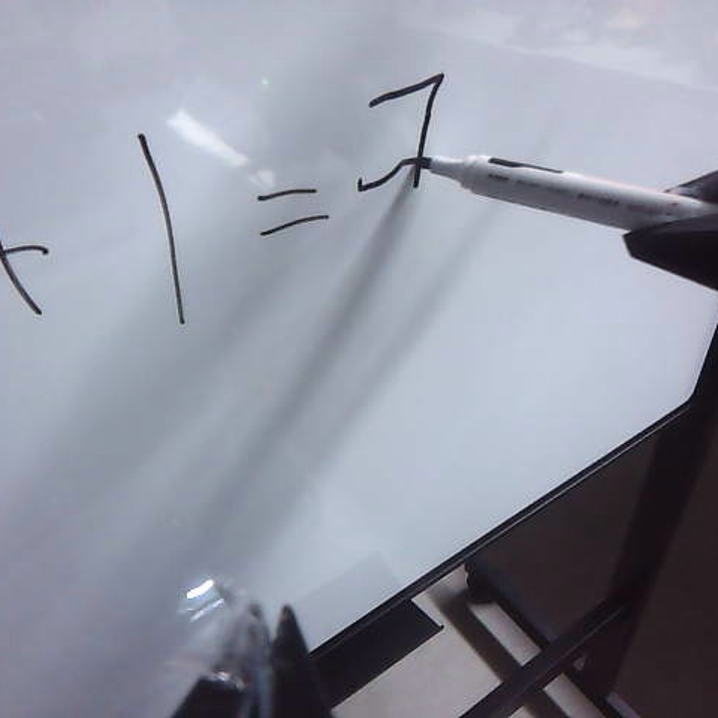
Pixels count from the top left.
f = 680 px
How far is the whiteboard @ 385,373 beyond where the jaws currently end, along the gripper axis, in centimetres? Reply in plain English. 23.0cm in the pointing direction.
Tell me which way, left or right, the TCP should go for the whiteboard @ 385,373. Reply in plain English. Should be right.
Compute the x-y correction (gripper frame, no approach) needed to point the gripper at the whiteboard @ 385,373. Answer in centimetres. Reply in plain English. It's 3.3cm right and 9.1cm down.
